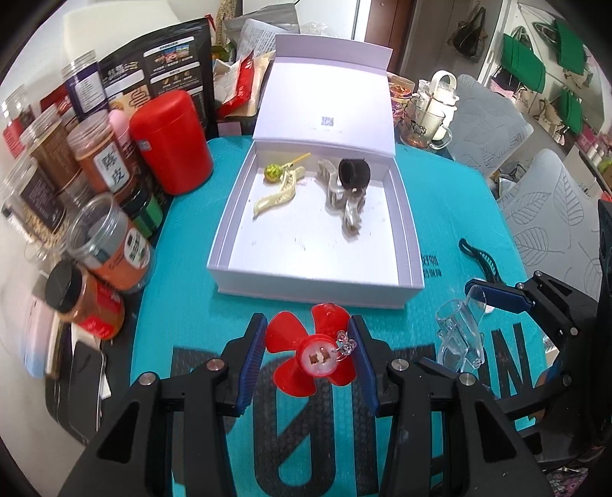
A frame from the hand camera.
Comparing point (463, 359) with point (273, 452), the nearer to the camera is point (463, 359).
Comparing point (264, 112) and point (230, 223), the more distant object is point (264, 112).
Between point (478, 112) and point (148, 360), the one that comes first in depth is point (148, 360).
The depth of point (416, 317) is 26 cm.
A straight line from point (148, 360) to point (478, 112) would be 107 cm long.
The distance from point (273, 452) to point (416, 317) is 22 cm.
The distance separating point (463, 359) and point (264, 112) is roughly 40 cm.
